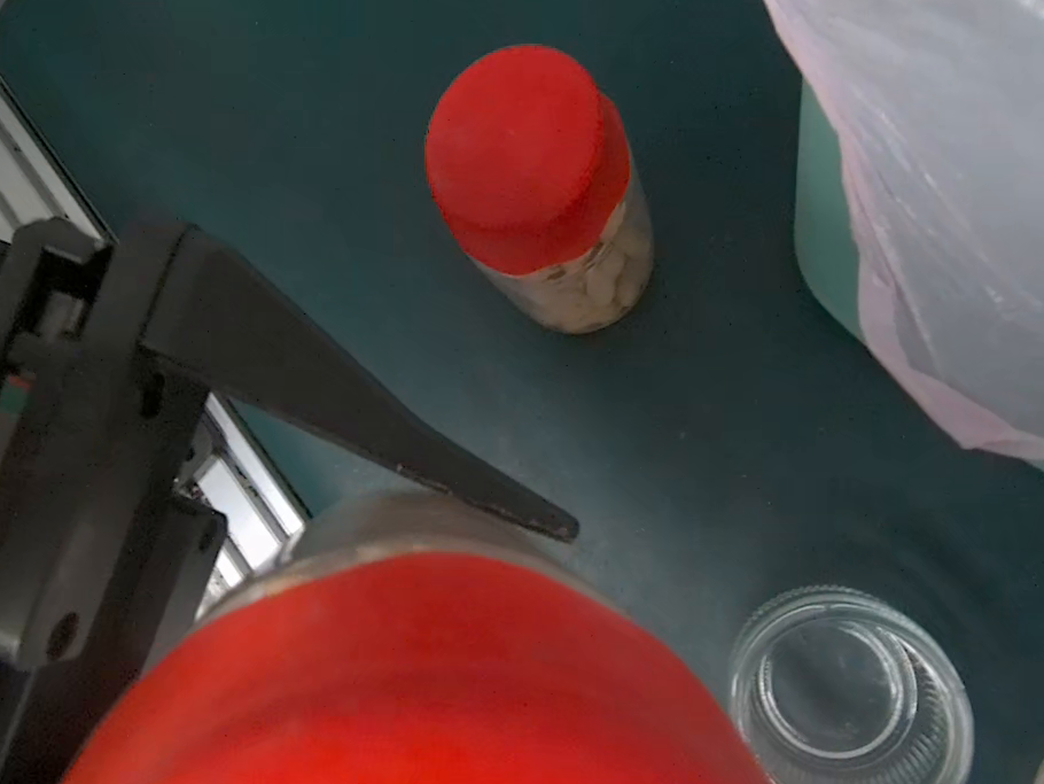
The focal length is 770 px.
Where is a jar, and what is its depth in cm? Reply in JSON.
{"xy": [528, 155], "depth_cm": 26.6}
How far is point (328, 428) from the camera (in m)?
0.127
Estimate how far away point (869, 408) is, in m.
0.342
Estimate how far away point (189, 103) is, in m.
0.495
